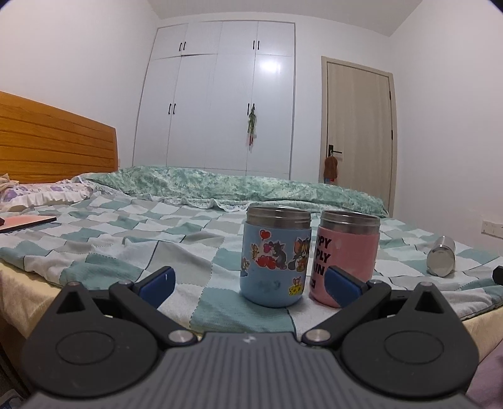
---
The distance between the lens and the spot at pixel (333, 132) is 7.5 feet.
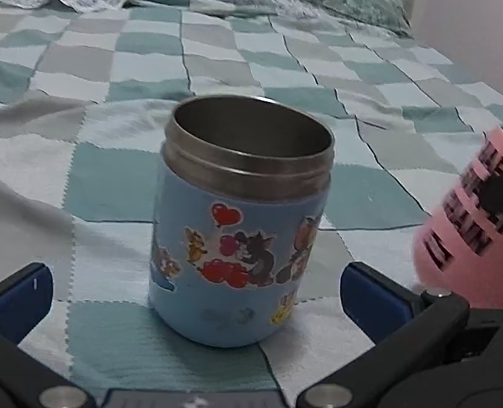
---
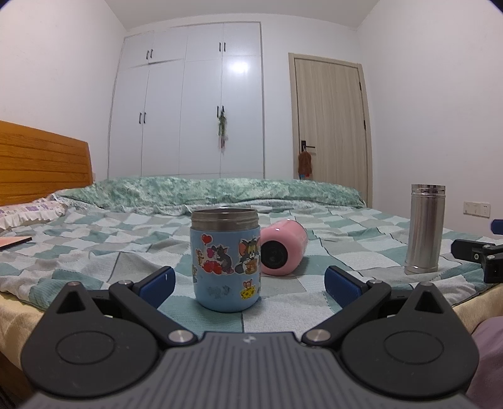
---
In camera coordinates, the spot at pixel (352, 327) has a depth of 0.2 feet.
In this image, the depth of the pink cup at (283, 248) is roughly 1.2 feet.
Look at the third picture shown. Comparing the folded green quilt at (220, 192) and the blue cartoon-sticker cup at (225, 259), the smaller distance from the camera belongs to the blue cartoon-sticker cup.
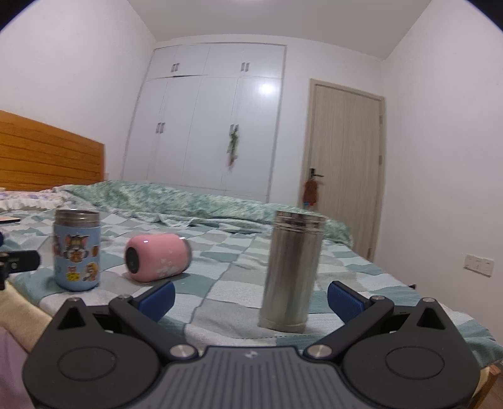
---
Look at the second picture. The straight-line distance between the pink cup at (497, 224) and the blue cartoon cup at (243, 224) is 0.4 feet.
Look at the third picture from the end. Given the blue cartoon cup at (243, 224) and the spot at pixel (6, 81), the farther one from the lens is the spot at pixel (6, 81).
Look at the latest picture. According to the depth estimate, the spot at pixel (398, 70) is 5.9 feet from the camera.
